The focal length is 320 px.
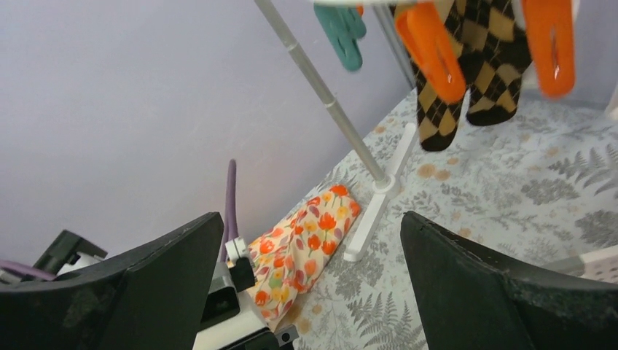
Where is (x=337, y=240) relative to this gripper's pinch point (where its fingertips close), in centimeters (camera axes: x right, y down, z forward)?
(5.3, 11.3, 51.5)

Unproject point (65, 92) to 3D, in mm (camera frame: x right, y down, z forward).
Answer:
(-456, -160, 577)

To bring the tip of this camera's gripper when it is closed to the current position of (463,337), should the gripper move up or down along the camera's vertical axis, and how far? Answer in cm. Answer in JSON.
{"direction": "down", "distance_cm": 2.6}

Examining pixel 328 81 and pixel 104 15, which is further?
pixel 328 81

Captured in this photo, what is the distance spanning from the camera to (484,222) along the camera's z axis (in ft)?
1.73

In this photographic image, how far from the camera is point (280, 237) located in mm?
772

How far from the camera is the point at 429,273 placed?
114 millimetres

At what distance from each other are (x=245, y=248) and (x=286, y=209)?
0.65 metres

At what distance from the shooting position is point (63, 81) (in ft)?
1.87

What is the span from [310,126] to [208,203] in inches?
12.73

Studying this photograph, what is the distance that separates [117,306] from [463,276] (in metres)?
0.09

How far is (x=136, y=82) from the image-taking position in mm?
621

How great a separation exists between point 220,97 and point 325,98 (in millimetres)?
286

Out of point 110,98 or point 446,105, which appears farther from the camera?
point 110,98

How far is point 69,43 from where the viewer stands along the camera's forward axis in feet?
1.82

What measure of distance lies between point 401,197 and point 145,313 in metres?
0.62

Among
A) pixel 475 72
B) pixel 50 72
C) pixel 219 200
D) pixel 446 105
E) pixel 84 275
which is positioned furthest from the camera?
pixel 219 200

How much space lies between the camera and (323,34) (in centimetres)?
75.8

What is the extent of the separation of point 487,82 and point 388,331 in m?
0.41

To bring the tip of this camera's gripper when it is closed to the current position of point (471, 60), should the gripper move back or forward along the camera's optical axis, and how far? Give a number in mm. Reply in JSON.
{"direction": "forward", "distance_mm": 269}

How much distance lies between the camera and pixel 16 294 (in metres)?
0.05

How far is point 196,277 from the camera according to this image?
11.7cm

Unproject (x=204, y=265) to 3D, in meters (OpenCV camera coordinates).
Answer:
(-0.043, 0.035, 0.126)

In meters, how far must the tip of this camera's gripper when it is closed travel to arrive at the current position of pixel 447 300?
0.07

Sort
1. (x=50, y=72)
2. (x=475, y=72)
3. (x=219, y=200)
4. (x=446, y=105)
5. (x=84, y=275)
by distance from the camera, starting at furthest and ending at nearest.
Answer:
(x=219, y=200) → (x=50, y=72) → (x=446, y=105) → (x=475, y=72) → (x=84, y=275)

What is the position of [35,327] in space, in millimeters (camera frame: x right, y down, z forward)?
(-48, 26, 54)
